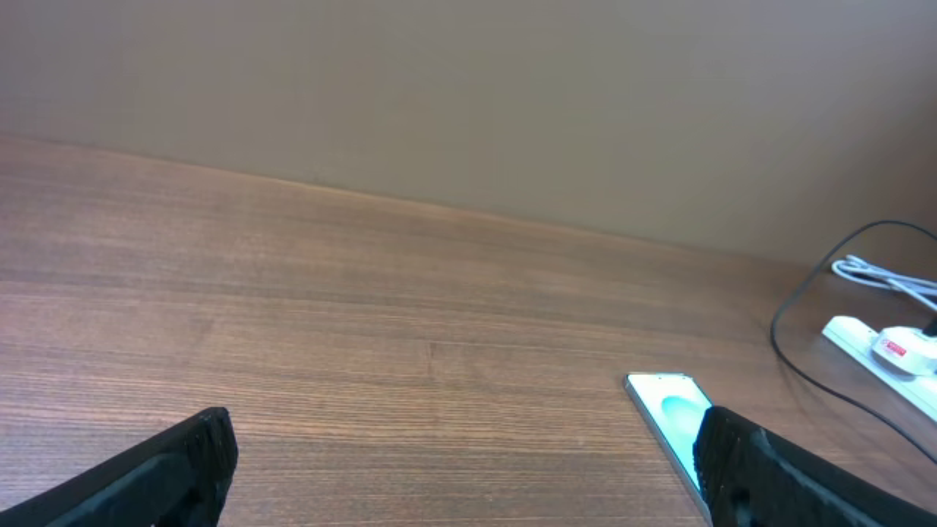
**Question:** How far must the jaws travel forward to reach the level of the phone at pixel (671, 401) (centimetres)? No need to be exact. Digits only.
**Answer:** 23

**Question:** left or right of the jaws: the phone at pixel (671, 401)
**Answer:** right

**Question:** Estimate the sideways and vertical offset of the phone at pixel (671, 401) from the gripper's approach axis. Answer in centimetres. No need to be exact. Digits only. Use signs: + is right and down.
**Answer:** [17, 20]

